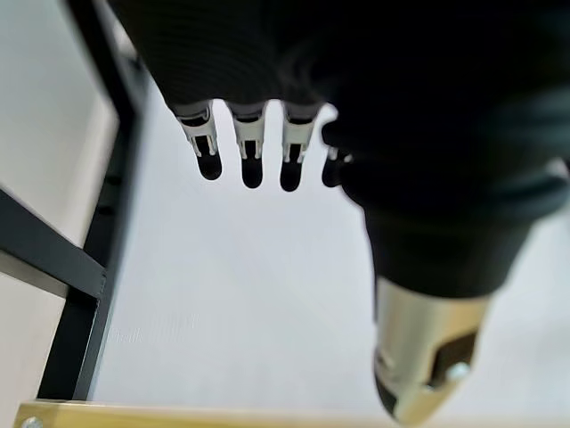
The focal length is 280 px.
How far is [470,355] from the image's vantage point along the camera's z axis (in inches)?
2.82

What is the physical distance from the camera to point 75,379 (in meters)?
0.167

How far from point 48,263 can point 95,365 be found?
4.48 inches

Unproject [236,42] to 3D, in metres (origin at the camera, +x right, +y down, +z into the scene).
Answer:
(-0.012, -0.041, 0.060)

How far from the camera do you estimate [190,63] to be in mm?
69

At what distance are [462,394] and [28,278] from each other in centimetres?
28.6

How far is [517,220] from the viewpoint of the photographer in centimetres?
4.4

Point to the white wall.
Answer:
(268, 294)

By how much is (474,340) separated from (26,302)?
229mm

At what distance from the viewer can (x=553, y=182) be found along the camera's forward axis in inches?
1.80

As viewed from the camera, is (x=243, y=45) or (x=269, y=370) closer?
(x=243, y=45)

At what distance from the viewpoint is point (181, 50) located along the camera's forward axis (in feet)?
0.213

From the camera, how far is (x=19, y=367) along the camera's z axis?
0.161 metres

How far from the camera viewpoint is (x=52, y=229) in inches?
4.65

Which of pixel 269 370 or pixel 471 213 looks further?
pixel 269 370

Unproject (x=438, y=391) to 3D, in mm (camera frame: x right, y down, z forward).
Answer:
(40, 43, 74)

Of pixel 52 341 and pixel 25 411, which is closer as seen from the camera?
pixel 25 411

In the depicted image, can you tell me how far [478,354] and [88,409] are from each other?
0.900 feet
